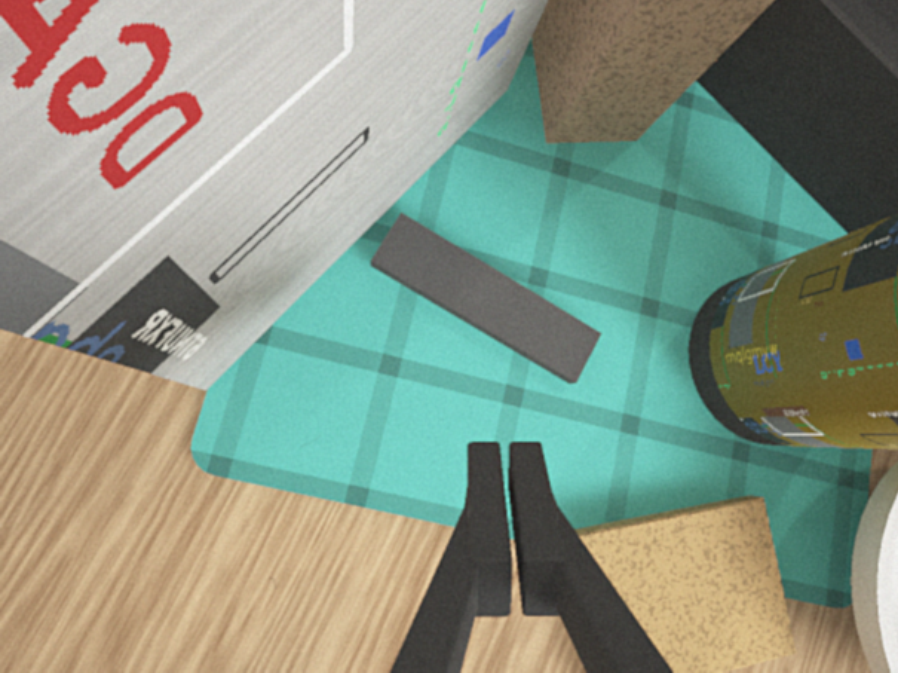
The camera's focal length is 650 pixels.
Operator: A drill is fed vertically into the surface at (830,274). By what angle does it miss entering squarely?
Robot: roughly 90°
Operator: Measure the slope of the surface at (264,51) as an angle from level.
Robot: roughly 90°
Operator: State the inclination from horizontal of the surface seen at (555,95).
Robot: roughly 90°
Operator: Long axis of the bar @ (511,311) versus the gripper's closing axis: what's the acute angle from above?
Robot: roughly 30°
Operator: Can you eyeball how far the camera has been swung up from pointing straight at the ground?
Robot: roughly 12°
